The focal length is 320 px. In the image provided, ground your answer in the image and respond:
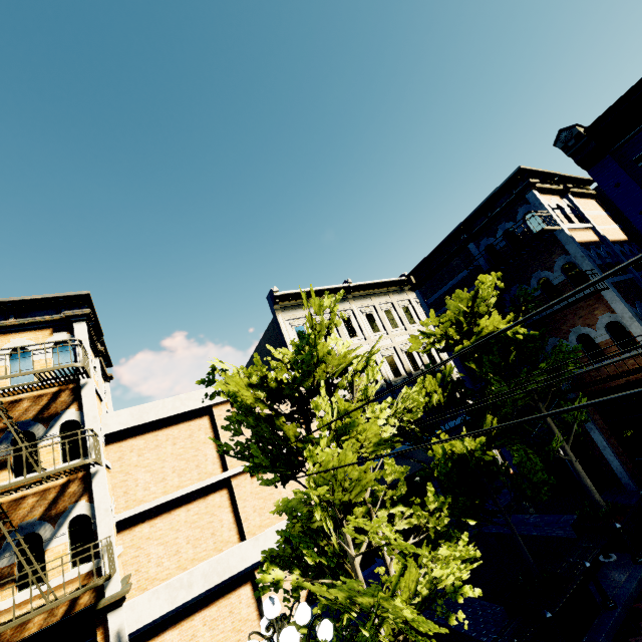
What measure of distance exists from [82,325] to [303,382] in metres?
8.21

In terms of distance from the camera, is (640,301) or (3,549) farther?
(640,301)

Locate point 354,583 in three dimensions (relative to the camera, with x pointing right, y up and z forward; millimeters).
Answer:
(492, -3840, 4699)

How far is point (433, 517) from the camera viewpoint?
6957mm

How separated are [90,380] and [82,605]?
5475mm

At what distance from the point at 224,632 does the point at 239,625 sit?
0.47m

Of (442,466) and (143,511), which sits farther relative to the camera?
(143,511)

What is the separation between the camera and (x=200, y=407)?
12750 mm

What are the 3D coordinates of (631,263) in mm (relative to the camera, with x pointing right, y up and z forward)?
(1451, 270, 1500)

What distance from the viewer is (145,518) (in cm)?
1066

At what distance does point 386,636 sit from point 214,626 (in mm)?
7775

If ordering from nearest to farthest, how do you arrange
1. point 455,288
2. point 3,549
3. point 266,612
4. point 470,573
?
point 266,612 → point 3,549 → point 470,573 → point 455,288

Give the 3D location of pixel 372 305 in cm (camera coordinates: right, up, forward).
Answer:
(335, 101, 2083)

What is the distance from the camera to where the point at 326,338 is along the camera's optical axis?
6824mm

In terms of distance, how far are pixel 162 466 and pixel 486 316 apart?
11.8m

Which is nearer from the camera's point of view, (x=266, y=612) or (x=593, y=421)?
(x=266, y=612)

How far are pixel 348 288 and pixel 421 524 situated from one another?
1450cm

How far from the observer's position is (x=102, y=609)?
7609mm

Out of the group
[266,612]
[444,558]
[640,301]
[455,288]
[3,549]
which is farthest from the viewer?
[455,288]

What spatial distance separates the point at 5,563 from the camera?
7387 mm

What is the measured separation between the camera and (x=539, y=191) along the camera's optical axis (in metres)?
12.9

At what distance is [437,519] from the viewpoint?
23.9 ft

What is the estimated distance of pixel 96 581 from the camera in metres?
7.28
